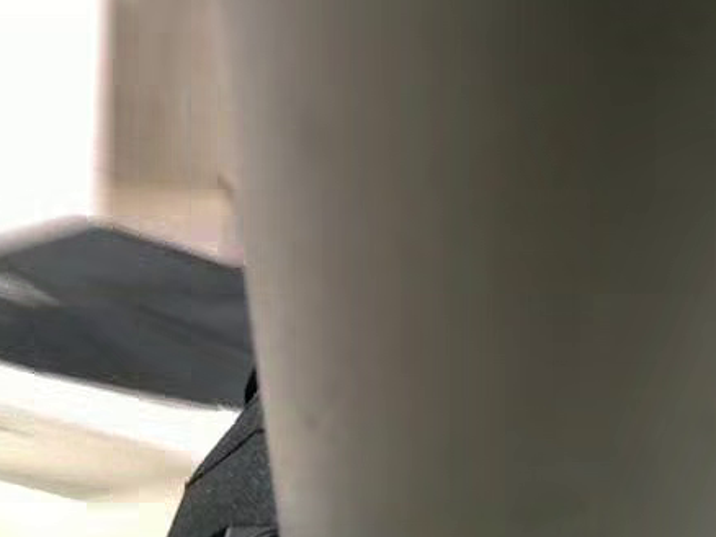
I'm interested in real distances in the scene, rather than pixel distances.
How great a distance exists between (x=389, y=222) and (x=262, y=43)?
0.015 m

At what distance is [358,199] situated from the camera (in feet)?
0.148

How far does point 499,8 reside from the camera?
0.122 ft

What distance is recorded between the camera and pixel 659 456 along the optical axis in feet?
0.157

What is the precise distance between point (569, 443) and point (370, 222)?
0.071 feet

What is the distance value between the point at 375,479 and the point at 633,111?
3.4 centimetres

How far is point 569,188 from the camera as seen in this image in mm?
40

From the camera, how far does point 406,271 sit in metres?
0.045

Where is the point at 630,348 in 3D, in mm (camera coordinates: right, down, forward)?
(19, 5, 44)

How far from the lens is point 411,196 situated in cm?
4.3

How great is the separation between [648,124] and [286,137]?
0.024 metres

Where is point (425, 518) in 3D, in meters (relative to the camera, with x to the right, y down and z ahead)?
(0.006, 0.020, 0.053)

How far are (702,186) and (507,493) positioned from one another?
2.7cm

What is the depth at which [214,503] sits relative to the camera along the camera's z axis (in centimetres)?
6.9

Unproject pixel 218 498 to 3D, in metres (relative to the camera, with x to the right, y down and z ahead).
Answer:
(-0.014, 0.024, 0.070)

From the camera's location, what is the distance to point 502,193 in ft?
0.135

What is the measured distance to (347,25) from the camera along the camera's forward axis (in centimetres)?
4.1

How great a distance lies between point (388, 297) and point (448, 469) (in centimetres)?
1.5
